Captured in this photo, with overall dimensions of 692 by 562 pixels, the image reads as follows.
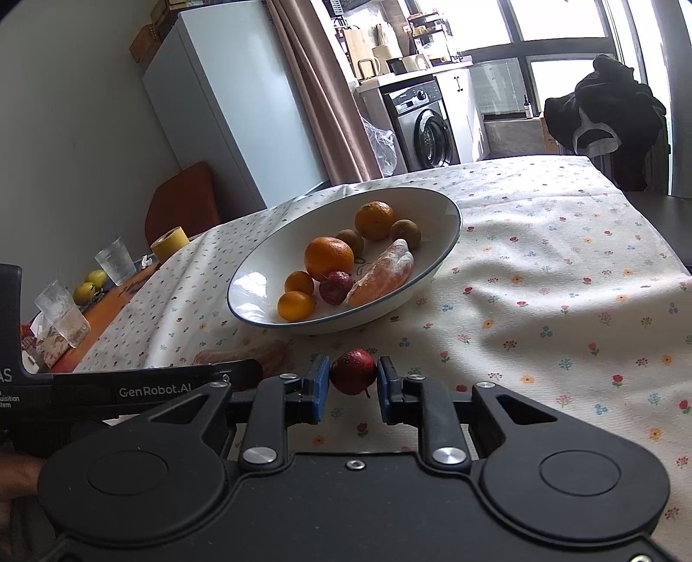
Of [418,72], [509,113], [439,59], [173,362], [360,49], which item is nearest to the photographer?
[173,362]

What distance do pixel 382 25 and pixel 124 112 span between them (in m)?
2.050

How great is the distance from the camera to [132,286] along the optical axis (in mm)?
571

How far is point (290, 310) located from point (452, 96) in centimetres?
221.9

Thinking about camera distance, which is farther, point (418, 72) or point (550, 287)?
point (418, 72)

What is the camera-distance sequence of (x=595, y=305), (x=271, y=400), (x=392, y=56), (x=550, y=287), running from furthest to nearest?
(x=392, y=56)
(x=550, y=287)
(x=595, y=305)
(x=271, y=400)

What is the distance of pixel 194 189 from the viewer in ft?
3.566

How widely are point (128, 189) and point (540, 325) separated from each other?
4.949 ft

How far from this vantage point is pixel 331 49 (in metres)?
1.041

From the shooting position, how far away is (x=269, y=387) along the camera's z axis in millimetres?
87

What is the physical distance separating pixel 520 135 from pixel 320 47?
1.849 metres

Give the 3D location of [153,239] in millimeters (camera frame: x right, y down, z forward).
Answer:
(-871, -197, 1189)

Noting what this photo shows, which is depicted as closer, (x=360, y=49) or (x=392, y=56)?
(x=360, y=49)

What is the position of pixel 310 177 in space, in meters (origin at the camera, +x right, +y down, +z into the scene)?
(-0.172, -0.416, 1.195)

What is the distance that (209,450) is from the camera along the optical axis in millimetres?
55

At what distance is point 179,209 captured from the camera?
1.126 m

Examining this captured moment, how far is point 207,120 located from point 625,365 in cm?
121.7

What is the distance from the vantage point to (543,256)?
8.40 inches

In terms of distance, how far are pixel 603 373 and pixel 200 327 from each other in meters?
0.339

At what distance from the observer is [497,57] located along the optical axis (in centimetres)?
191.9

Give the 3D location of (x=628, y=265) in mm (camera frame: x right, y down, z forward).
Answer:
(197, -14, 170)

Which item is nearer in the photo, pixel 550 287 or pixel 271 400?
pixel 271 400

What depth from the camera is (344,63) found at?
116.7cm
